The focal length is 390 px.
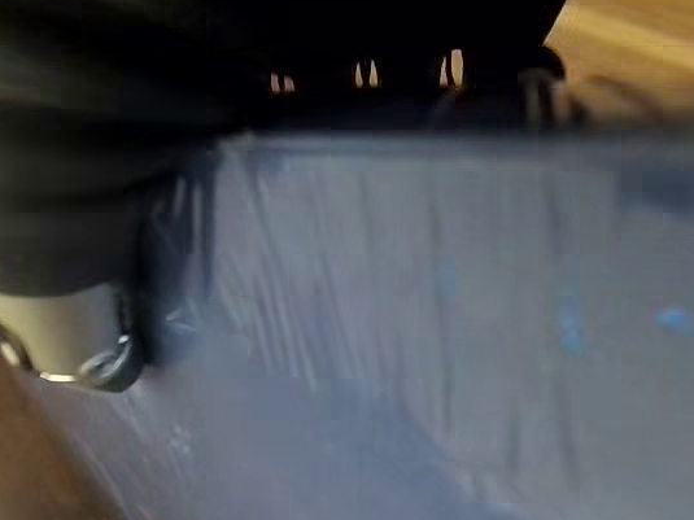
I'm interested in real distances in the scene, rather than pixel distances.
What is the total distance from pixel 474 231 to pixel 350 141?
3.1 centimetres

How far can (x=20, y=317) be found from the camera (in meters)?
0.100

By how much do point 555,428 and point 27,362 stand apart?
0.140 meters

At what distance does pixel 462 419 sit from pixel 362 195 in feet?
0.180

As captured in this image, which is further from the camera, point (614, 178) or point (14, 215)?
point (14, 215)

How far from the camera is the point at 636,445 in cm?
6.9

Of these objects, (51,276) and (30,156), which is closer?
(30,156)

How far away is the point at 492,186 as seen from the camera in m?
0.077

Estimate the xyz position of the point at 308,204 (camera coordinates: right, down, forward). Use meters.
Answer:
(-0.008, -0.012, 0.086)

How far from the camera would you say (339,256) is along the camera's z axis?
85 millimetres

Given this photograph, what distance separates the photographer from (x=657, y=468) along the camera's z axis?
65 millimetres

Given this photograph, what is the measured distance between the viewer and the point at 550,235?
7.6 centimetres

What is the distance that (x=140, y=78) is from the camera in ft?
0.209

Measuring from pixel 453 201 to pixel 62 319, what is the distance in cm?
10.0

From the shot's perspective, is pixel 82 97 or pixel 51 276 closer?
pixel 82 97

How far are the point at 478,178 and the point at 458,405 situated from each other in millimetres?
49

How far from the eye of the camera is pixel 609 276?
3.19 inches

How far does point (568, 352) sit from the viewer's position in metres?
0.075

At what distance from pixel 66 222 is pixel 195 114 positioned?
0.136 ft

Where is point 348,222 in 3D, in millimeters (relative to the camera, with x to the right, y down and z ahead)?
(0, -8, 84)

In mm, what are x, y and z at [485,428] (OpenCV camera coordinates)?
(32, 39, 87)
